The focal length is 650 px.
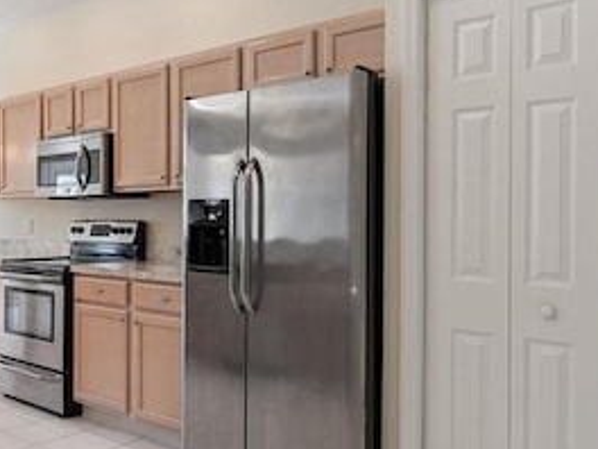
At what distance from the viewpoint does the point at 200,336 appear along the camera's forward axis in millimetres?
2968

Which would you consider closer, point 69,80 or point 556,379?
point 556,379

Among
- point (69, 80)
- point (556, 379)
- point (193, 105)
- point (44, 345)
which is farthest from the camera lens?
point (69, 80)

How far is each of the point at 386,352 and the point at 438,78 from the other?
3.55 ft

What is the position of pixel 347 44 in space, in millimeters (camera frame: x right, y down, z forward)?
(208, -848, 3115)

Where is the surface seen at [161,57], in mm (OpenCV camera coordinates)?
(-883, -1060, 4033)

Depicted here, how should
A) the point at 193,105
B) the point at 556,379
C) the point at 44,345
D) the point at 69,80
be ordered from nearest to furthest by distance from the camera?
the point at 556,379
the point at 193,105
the point at 44,345
the point at 69,80

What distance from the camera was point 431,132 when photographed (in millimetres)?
2607

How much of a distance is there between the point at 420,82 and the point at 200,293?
1.31 metres

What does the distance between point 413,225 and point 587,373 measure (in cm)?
75

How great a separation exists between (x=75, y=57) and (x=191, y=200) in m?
2.25

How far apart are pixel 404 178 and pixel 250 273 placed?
74 centimetres

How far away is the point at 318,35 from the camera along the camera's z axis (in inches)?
127

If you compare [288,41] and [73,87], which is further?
[73,87]

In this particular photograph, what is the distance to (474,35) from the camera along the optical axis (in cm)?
253

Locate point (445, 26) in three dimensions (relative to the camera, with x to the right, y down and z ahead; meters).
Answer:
(0.53, -0.76, 2.58)

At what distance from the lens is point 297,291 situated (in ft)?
8.77

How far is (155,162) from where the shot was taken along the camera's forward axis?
3835 mm

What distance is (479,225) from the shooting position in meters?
2.53

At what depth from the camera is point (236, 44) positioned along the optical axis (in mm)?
3533

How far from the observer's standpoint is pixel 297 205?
8.76 feet

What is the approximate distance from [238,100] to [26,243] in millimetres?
2915
